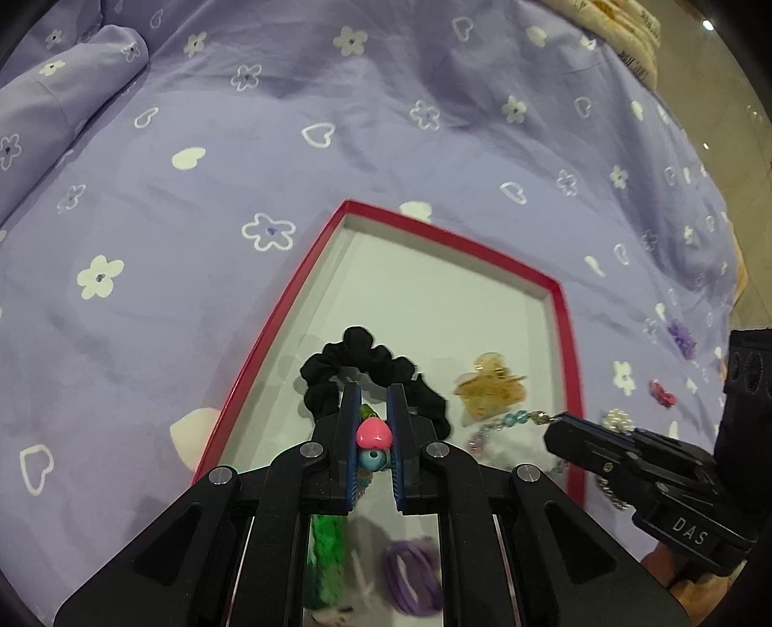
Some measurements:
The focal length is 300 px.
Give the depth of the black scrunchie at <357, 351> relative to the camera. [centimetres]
15.8 centimetres
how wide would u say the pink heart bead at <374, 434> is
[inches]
0.4 inches
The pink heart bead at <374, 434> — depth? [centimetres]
8.7 centimetres
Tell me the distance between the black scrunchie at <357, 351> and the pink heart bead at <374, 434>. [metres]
0.074 metres
